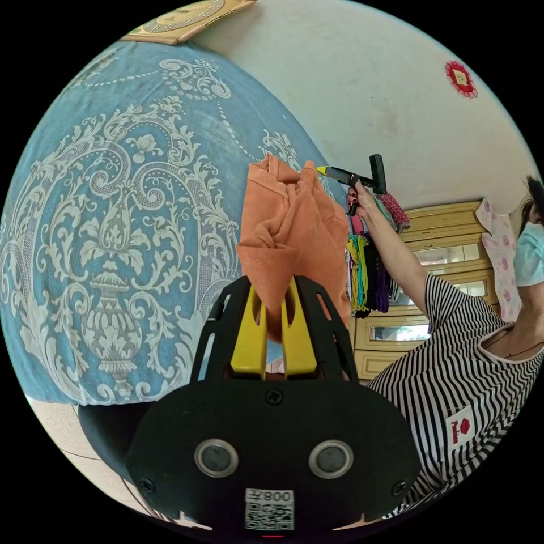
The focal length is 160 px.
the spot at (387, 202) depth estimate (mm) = 1193
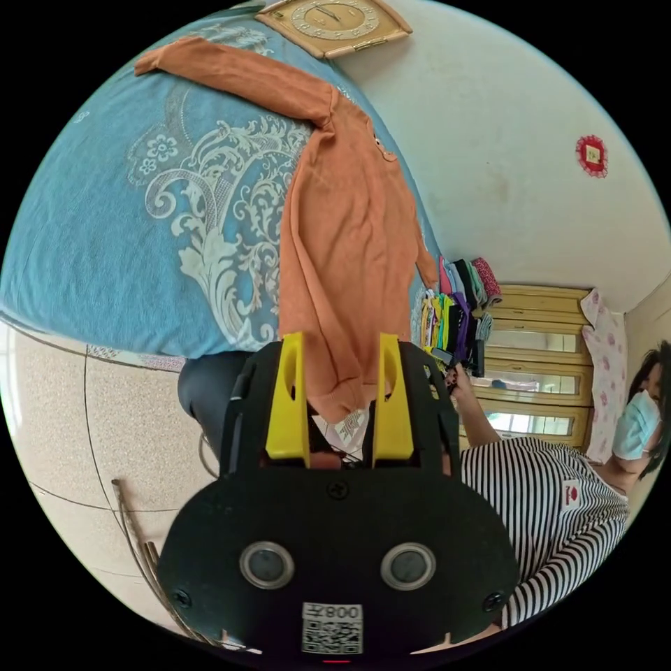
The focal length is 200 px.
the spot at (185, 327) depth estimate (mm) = 181
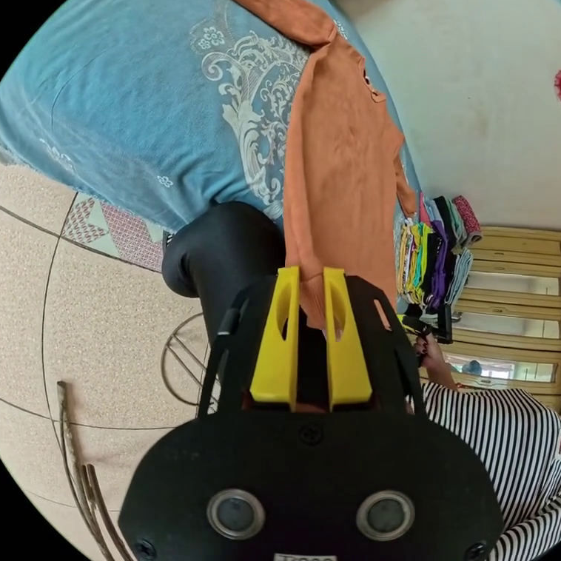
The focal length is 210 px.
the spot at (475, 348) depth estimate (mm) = 1405
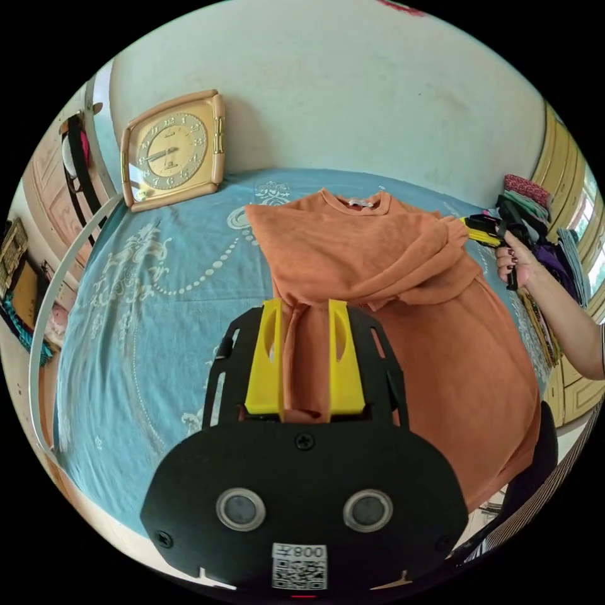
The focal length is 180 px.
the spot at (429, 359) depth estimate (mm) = 270
